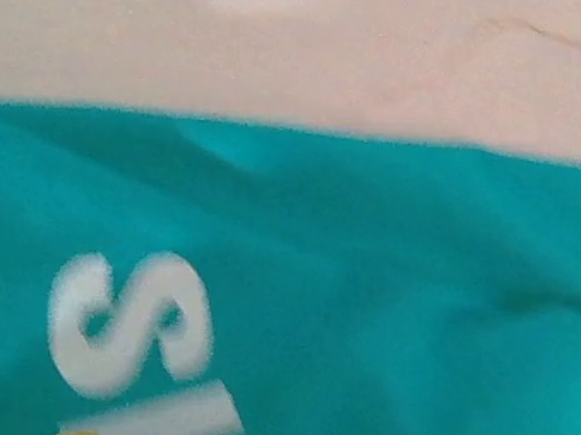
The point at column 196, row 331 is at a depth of 14.8 cm.
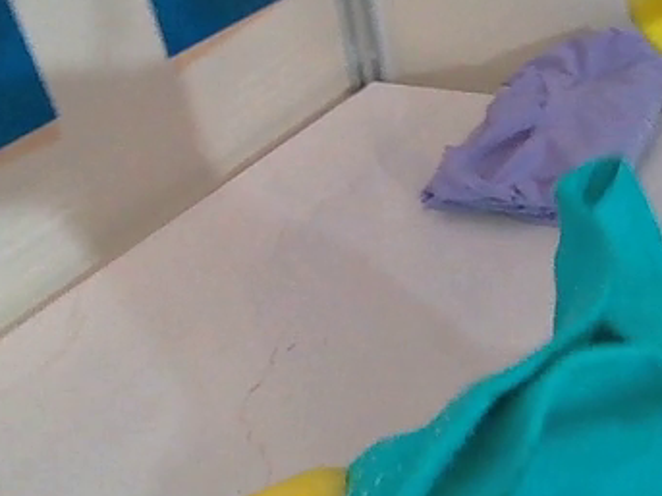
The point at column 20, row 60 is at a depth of 58.4 cm.
